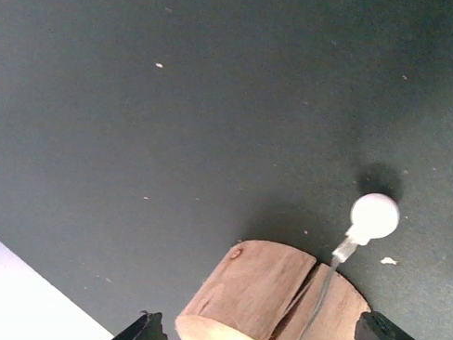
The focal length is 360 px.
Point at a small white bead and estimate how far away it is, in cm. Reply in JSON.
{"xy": [374, 216], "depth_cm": 13.0}
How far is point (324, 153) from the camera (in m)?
0.131
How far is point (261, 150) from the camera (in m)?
0.145
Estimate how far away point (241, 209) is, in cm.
18.0
